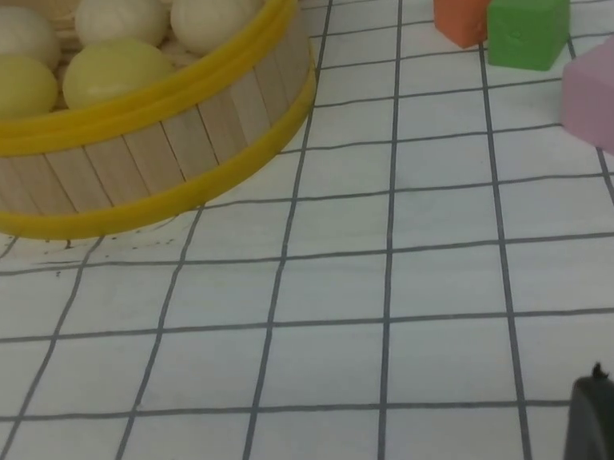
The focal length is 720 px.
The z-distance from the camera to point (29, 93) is 37.4 cm.
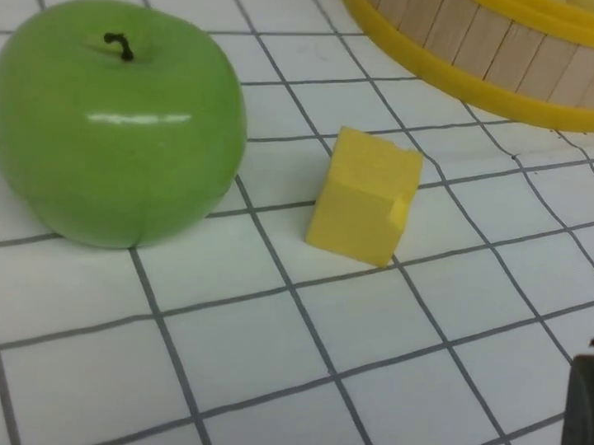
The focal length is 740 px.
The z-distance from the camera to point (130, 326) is 24.4 cm.
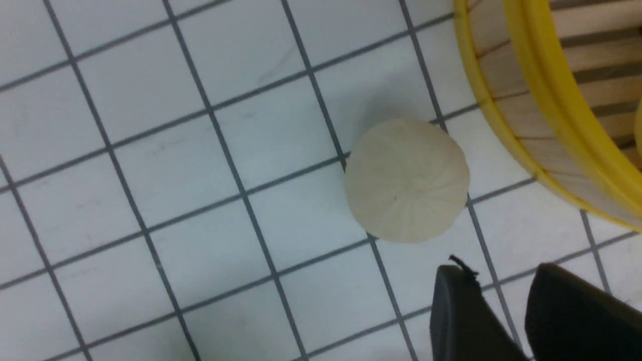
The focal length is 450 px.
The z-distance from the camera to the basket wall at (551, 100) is 14.4 cm.
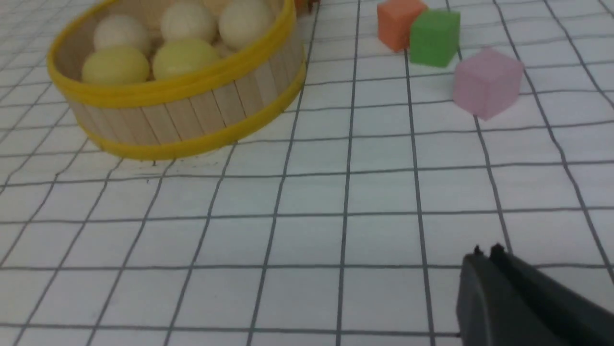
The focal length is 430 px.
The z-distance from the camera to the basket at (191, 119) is 33.2 cm.
